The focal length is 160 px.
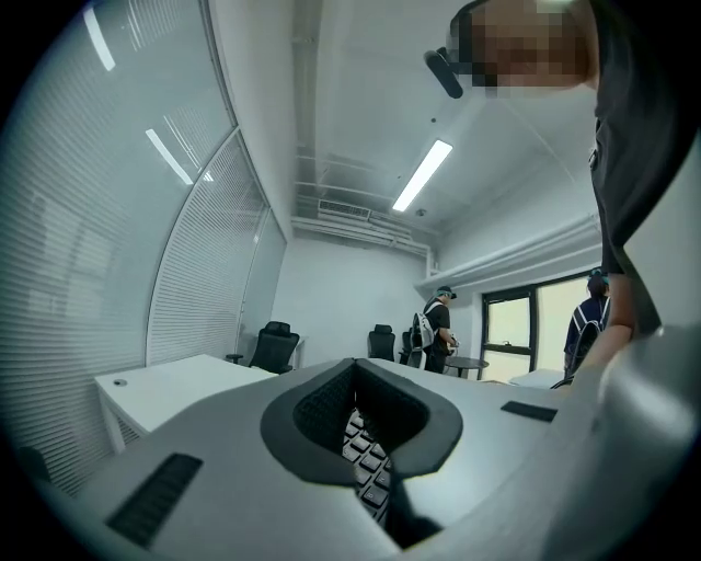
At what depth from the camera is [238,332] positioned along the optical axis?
1475 millimetres

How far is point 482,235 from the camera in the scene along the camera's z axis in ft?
7.054

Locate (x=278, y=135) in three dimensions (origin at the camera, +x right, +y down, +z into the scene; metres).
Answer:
(-0.783, -1.575, 1.367)

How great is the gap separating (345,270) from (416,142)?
2.314 m

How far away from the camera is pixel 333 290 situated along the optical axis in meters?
2.971

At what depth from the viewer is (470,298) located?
7.745 feet

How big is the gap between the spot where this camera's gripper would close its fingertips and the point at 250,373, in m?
1.080

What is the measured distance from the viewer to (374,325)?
9.820ft

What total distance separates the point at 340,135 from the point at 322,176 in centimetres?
69.3

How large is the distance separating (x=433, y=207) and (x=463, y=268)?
1.296 m

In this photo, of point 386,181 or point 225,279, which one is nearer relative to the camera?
point 225,279

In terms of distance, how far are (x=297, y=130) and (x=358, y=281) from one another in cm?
262.0

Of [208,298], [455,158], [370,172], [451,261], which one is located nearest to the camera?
[208,298]

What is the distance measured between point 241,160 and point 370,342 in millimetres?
3002

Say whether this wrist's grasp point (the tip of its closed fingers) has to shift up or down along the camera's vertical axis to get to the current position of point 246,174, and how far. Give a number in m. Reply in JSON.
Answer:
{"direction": "up", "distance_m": 0.982}

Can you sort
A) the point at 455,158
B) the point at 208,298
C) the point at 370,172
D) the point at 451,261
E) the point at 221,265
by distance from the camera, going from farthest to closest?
the point at 451,261, the point at 370,172, the point at 455,158, the point at 221,265, the point at 208,298

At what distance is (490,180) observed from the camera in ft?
5.802

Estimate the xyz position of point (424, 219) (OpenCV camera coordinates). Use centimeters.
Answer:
(146.2, -120.6, 302.4)

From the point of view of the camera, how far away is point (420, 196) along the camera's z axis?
2500mm

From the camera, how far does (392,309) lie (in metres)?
3.122

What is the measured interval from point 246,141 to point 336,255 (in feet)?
7.655

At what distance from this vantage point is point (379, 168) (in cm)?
218.2

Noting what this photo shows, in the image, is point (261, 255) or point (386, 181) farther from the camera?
point (386, 181)

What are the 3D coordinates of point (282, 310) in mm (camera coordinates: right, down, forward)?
(-1187, 527, 2702)

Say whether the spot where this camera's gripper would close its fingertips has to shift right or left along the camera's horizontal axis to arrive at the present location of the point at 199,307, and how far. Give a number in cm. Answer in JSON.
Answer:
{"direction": "left", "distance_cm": 105.8}

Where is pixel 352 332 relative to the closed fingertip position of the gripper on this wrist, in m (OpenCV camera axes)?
(0.014, 0.894, 2.788)

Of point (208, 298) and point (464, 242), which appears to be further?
point (464, 242)
